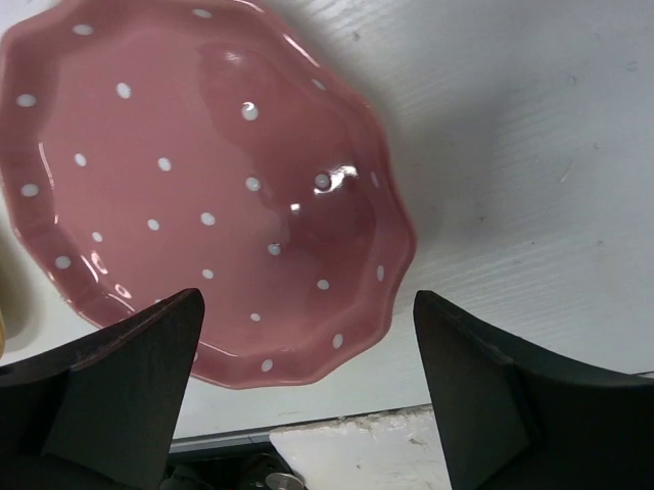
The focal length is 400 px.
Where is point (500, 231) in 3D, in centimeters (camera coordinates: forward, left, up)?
(16.8, -7.5, 0.9)

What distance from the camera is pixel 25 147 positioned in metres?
0.180

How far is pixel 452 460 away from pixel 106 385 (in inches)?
3.56

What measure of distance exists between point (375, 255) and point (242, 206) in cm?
6.3

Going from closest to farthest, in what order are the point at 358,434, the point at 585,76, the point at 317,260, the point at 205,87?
the point at 585,76 → the point at 205,87 → the point at 317,260 → the point at 358,434

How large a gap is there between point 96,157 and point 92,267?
2.67 inches

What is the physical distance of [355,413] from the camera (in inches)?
9.95

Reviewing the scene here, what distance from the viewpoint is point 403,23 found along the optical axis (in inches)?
5.37

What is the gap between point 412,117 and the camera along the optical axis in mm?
152

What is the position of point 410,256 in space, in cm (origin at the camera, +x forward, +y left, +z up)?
(16.0, -3.5, -0.2)

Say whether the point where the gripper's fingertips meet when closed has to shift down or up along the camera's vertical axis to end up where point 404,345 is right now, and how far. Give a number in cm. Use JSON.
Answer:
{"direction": "down", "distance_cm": 3.3}

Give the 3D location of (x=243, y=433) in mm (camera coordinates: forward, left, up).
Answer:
(294, 59, -135)

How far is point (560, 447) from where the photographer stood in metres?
0.061

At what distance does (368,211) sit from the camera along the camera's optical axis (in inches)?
6.52

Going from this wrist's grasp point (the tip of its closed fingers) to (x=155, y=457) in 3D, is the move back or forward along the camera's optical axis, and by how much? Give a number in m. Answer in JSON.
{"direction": "back", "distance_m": 0.039}

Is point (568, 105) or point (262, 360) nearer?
point (568, 105)

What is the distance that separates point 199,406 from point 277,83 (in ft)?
0.769

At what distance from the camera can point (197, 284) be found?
8.28 inches

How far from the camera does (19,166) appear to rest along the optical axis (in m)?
0.184

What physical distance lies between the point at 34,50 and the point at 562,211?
0.703 ft

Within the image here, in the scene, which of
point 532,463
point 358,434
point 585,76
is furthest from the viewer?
point 358,434

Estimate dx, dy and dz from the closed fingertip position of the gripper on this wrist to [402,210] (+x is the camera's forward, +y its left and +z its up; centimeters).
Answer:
(0.0, -3.5, 3.2)

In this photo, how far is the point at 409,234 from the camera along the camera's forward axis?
0.506ft

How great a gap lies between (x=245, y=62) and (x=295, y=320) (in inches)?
4.86

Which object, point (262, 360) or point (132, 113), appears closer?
point (132, 113)

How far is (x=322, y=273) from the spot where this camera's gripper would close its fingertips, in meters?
0.041

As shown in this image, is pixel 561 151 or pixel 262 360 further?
pixel 262 360
